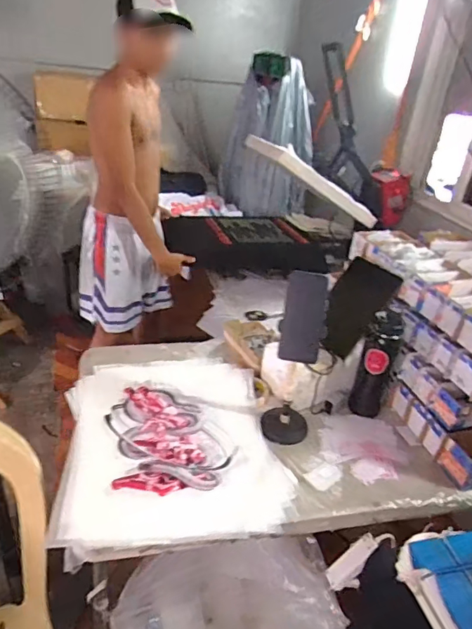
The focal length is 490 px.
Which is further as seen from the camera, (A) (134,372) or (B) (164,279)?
(B) (164,279)

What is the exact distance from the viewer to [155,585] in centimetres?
111.2

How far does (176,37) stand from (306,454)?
125.0 centimetres

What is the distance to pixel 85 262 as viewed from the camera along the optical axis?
1830mm

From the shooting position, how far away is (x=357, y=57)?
254.4 centimetres

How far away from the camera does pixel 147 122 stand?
65.06 inches

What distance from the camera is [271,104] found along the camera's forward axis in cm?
258.0

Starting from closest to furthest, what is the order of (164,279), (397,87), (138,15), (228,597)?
1. (228,597)
2. (138,15)
3. (164,279)
4. (397,87)

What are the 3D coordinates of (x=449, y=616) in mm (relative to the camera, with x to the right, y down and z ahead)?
(253, 357, 575)

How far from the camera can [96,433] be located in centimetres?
102.2

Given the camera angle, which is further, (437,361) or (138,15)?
(138,15)

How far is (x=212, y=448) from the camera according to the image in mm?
1020

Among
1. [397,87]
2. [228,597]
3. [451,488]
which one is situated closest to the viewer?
[451,488]

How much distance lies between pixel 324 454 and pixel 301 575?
1.033 feet

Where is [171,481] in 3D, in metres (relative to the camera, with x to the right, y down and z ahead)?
(-0.123, 0.320, 0.931)

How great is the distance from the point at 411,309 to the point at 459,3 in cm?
132.8

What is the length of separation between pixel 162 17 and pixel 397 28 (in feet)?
4.132

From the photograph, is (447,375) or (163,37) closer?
(447,375)

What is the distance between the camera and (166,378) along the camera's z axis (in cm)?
120.9

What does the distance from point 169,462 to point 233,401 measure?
0.249m

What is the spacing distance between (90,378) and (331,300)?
620mm

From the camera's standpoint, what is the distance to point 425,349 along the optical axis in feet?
3.704

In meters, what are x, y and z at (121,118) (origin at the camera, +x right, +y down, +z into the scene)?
(-0.363, -0.625, 1.548)
